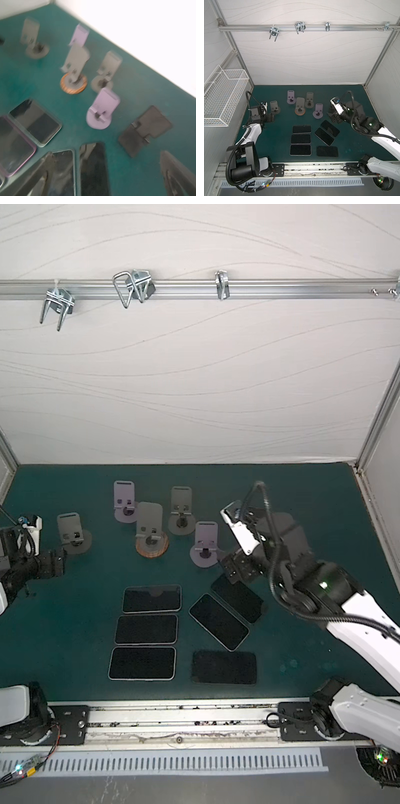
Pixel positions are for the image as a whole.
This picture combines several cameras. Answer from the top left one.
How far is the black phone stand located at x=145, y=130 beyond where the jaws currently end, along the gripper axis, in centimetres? 17.3 cm.
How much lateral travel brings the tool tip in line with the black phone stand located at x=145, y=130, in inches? 4.5 in to the right.
